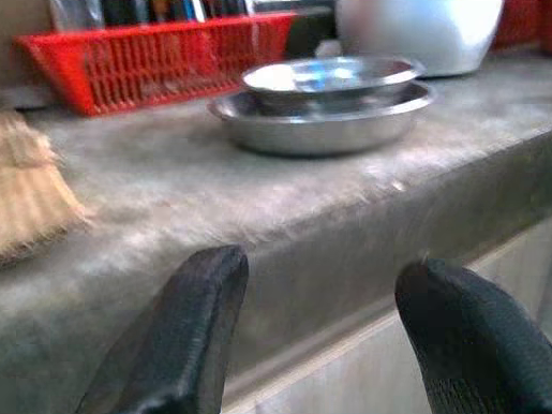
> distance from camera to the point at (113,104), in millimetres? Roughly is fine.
483 millimetres
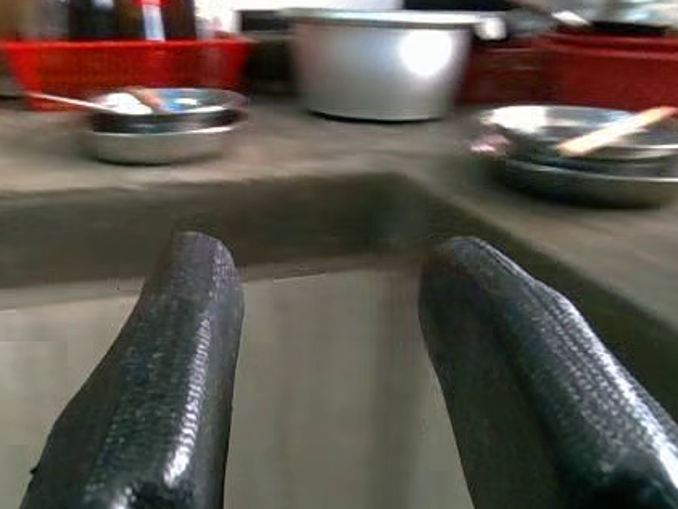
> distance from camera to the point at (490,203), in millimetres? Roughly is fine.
478 millimetres
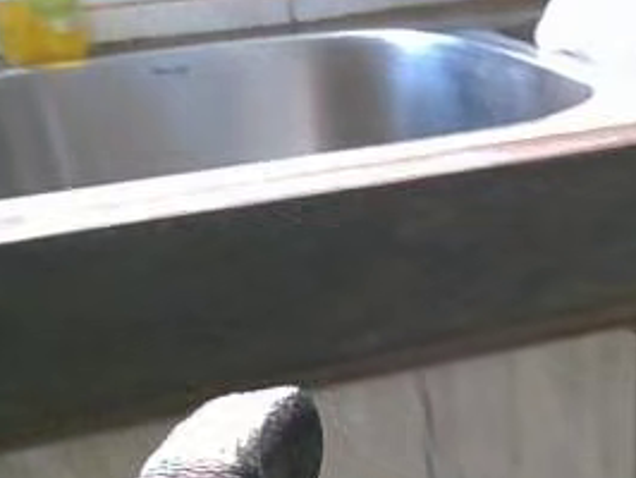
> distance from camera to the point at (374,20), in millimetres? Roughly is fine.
887 millimetres
